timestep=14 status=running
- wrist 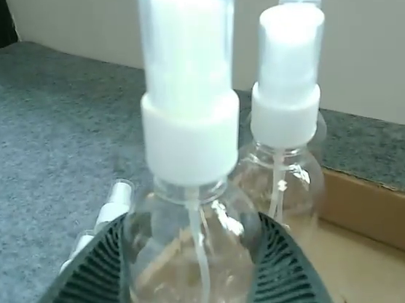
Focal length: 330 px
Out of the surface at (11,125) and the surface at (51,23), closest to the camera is the surface at (11,125).
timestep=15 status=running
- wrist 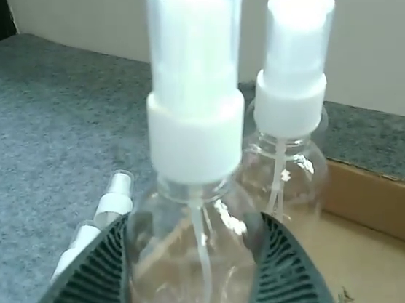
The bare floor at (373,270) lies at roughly 19 centimetres from the camera.
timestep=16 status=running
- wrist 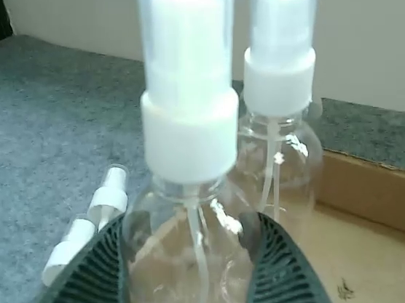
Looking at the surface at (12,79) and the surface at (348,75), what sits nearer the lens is the surface at (348,75).
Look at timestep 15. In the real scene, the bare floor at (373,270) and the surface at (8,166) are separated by 28 centimetres, point to point.
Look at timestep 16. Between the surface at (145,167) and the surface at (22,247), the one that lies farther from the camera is the surface at (145,167).
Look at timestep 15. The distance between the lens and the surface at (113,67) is 45 centimetres.
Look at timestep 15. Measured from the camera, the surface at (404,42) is 30 centimetres away.
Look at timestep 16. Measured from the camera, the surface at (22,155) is 28 centimetres away.
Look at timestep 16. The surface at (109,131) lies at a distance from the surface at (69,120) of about 5 centimetres.
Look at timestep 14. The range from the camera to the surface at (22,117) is 36 centimetres.
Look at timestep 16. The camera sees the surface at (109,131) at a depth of 31 centimetres.
